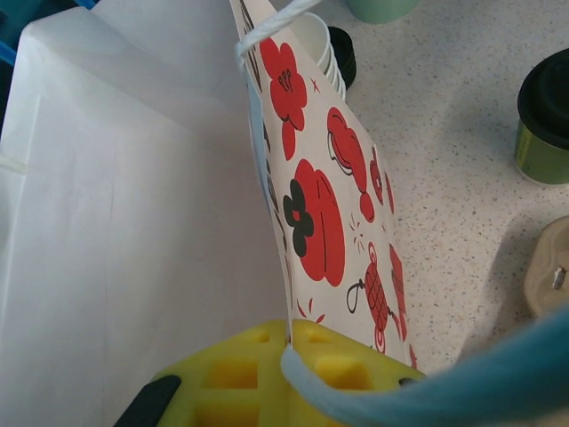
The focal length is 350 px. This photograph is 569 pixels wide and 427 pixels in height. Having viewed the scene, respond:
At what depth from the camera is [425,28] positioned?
454 mm

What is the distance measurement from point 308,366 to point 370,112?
0.42m

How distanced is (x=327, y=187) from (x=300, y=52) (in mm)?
67

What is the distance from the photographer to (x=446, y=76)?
0.42 meters

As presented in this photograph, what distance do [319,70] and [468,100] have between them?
0.965ft

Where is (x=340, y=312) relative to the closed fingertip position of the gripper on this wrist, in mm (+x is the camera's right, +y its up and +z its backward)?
(23, -8, -54)

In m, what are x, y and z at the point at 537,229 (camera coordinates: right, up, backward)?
(0.245, -0.016, -0.331)

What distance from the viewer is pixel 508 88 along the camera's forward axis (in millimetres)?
385

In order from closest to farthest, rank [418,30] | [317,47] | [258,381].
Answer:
[258,381] < [317,47] < [418,30]

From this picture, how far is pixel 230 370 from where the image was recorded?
0.232 feet

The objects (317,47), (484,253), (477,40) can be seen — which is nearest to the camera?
(317,47)

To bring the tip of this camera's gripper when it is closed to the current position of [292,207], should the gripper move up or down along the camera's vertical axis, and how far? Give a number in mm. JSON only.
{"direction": "up", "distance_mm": 36}

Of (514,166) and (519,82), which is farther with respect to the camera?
(519,82)

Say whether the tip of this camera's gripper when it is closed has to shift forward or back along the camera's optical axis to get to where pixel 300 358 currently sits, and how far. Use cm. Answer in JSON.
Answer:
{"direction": "back", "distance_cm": 2.4}

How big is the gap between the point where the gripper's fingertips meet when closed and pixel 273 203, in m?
0.04

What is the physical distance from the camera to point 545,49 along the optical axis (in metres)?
0.38

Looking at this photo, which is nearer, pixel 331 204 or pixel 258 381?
pixel 258 381

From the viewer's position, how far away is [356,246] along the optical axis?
0.590 ft

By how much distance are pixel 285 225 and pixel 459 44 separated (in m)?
0.43

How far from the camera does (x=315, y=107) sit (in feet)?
0.56

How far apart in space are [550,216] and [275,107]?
1.080 ft

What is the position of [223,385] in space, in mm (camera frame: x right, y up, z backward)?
(-13, -36, -71)

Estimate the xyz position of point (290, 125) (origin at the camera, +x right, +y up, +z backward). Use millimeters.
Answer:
(2, 36, -143)

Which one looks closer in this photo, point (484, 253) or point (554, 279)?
point (554, 279)

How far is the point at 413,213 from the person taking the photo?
383 mm

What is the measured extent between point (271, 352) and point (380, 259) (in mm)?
156

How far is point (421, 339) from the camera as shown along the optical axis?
340mm
